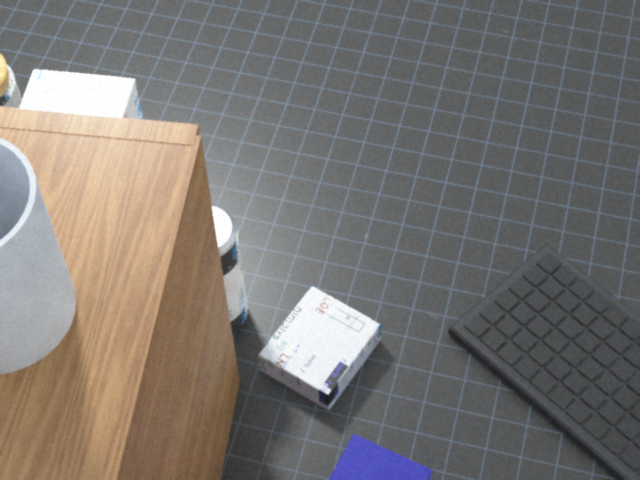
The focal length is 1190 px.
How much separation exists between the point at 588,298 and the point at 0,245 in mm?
619

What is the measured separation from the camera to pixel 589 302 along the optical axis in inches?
41.39

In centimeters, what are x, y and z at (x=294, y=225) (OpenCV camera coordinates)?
(-2.4, -1.4, 112.5)

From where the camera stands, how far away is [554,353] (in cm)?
102.6

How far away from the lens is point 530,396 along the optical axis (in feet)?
3.296

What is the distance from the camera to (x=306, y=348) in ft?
3.336

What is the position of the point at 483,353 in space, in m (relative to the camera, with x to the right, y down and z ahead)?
(0.141, 0.098, 1.028)

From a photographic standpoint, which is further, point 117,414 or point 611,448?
point 611,448

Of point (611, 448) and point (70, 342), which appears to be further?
point (611, 448)

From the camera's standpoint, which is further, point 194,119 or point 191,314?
point 194,119

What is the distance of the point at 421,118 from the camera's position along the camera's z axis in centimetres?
119.8

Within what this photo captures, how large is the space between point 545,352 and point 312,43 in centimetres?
43.4

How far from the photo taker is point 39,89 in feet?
3.305

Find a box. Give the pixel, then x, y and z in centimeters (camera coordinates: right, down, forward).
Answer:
[319,347], at (0.0, 9.2, 101.7)

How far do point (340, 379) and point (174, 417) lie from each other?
261 mm

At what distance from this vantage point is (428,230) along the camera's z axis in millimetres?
1119

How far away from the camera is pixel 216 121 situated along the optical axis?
1200 millimetres

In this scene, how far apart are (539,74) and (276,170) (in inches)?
11.59
